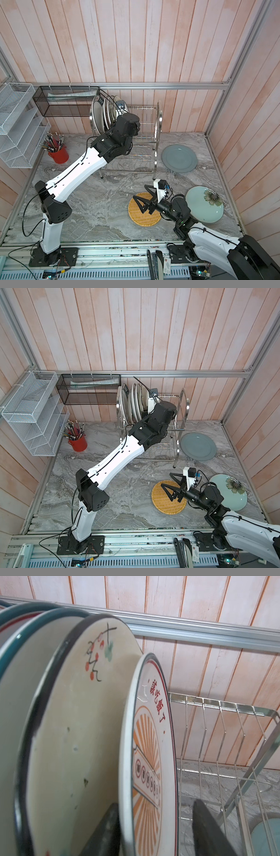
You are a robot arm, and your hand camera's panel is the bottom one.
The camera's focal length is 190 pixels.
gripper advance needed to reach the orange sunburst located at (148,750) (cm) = 6.1
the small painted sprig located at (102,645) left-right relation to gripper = left
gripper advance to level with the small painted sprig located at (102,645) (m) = 0.059
